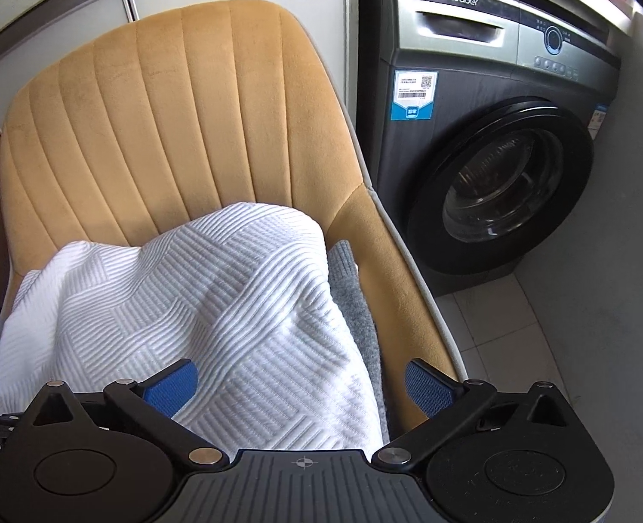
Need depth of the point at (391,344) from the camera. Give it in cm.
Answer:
27.6 centimetres from the camera.
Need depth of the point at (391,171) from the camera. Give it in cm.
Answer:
50.9 centimetres from the camera.
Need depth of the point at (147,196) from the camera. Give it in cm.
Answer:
35.4 centimetres from the camera.
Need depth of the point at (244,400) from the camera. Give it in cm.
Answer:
17.3 centimetres from the camera.
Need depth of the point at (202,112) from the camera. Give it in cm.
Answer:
30.5 centimetres from the camera.
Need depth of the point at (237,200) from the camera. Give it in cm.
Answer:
37.8 centimetres from the camera.
